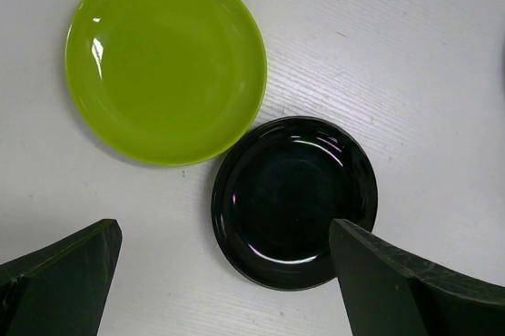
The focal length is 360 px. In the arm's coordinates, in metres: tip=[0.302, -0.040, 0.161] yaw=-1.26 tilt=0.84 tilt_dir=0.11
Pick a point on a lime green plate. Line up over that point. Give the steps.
Lime green plate: at (166, 59)
Going straight down, the gripper lands at: (189, 195)
Offset right in the picture ≈ -0.017 m
Offset up in the picture ≈ 0.106 m
Picture right, in the arm's axes = (cos(yaw), sin(yaw)) = (cos(-1.26), sin(-1.26)) = (0.306, -0.952)
Picture up, in the arm's axes = (-sin(yaw), cos(yaw)) = (0.952, 0.306)
Move = offset right * picture right + offset up * picture up = -0.017 * (0.306, -0.952) + 0.106 * (0.952, 0.306) = (0.096, 0.049) m
Goal = tip + move = (0.302, -0.040) + (0.096, 0.049) = (0.398, 0.009) m
Length of the move = sqrt(0.096^2 + 0.049^2) = 0.108 m
Lined up before the move (within 0.02 m)? 0.108 >= 0.02, so no
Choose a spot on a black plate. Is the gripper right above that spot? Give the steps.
Black plate: at (298, 173)
Going straight down, the gripper lands at: (189, 195)
Offset right in the picture ≈ 0.094 m
Offset up in the picture ≈ 0.017 m
Picture right, in the arm's axes = (cos(yaw), sin(yaw)) = (cos(-1.26), sin(-1.26)) = (0.306, -0.952)
Picture up, in the arm's axes = (-sin(yaw), cos(yaw)) = (0.952, 0.306)
Move = offset right * picture right + offset up * picture up = 0.094 * (0.306, -0.952) + 0.017 * (0.952, 0.306) = (0.045, -0.084) m
Goal = tip + move = (0.302, -0.040) + (0.045, -0.084) = (0.347, -0.124) m
Length of the move = sqrt(0.045^2 + (-0.084)^2) = 0.095 m
Lined up (within 0.02 m)? 0.095 >= 0.02, so no
